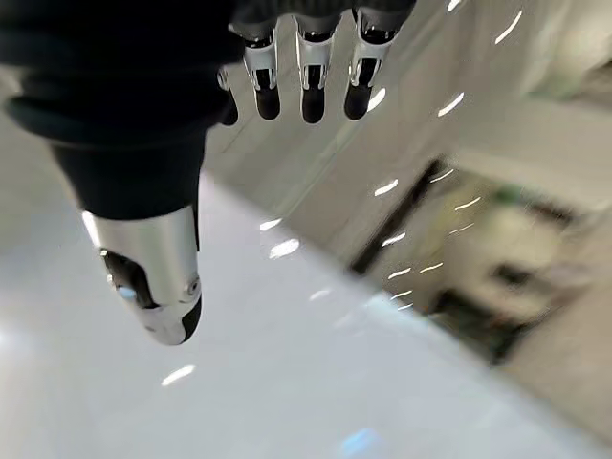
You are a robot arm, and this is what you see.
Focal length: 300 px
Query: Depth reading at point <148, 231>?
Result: 0.066 m
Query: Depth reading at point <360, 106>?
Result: 0.188 m
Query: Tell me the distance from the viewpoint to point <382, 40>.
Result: 0.142 m
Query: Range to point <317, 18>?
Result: 0.093 m
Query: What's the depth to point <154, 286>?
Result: 0.076 m
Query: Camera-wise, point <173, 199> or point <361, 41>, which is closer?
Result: point <173, 199>
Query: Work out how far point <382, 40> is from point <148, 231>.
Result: 0.140 m
